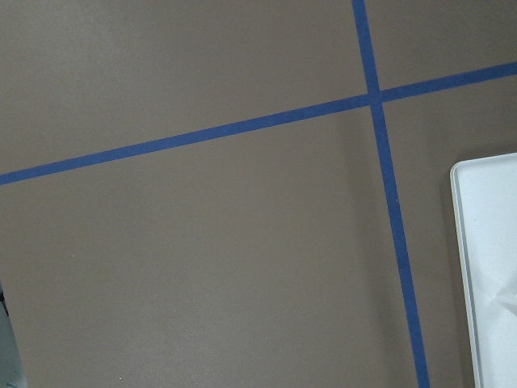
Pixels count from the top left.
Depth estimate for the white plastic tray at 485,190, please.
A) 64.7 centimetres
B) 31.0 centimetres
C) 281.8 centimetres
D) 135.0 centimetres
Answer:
B
